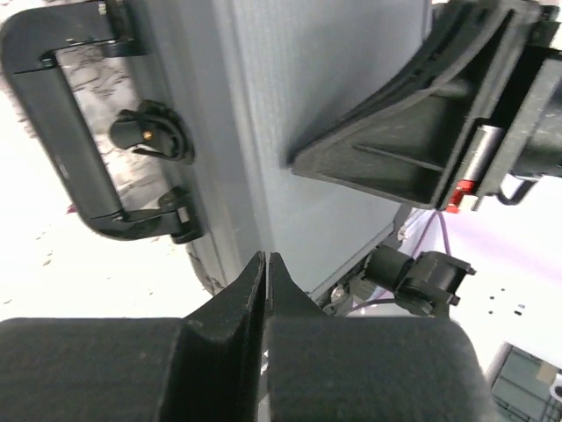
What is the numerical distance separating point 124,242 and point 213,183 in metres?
0.106

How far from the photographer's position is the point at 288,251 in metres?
0.234

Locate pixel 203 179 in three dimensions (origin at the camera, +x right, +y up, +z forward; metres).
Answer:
(-0.047, 0.021, 0.202)

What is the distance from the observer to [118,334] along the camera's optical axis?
0.108 feet

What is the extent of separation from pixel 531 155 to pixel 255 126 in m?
0.146

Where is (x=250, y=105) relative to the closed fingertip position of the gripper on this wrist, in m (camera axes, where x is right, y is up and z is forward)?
(-0.010, 0.073, 0.021)

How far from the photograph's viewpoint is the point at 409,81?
177 millimetres

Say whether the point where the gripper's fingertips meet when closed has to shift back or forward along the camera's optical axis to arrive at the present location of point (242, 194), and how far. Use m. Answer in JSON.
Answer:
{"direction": "forward", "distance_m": 0.044}

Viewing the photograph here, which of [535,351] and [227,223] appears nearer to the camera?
[227,223]

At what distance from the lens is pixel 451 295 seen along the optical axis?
1.405 ft

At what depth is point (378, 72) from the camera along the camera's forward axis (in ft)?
0.782

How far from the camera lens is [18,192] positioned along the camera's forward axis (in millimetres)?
197

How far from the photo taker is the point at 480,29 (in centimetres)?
14.6

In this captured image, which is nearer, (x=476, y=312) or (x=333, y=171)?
(x=333, y=171)

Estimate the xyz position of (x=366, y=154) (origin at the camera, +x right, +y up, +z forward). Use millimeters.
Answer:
(46, 34, 193)

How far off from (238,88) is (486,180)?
0.133m

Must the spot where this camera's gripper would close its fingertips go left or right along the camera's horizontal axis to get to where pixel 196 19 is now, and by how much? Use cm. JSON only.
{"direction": "left", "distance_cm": 3.0}

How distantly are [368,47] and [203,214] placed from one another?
0.498 feet

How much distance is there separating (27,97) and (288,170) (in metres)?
0.141

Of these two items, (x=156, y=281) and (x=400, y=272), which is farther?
(x=400, y=272)

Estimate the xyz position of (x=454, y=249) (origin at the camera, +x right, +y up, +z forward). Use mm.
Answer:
(396, -79, 794)

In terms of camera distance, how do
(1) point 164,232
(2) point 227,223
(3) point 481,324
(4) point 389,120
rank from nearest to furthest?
1. (4) point 389,120
2. (2) point 227,223
3. (1) point 164,232
4. (3) point 481,324

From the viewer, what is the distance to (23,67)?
16.7cm

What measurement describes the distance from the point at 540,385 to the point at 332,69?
9.289 ft

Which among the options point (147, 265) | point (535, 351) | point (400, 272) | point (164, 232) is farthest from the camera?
point (400, 272)

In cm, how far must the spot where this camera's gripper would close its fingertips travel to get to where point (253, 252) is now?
6.7

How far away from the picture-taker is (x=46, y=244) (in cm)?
21.7
